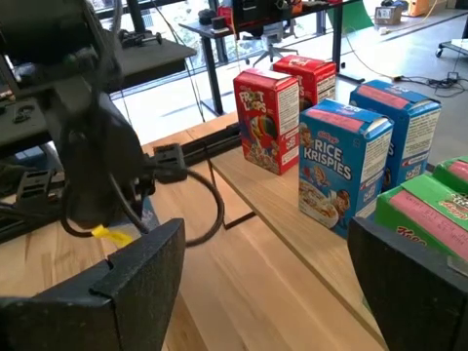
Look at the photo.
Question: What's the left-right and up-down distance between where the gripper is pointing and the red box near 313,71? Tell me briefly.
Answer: 78 mm right and 39 mm up, roughly.

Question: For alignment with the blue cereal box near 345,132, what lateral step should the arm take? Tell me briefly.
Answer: Probably 77 mm right.

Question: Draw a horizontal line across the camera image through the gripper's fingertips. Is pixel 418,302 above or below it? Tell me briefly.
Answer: In the camera image, pixel 418,302 is below the gripper's fingertips.

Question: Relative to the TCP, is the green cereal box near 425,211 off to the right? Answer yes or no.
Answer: yes

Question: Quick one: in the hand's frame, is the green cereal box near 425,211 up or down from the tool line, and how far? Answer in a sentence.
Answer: Shift 24 mm down.

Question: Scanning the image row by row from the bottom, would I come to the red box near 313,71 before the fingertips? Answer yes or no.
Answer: No.

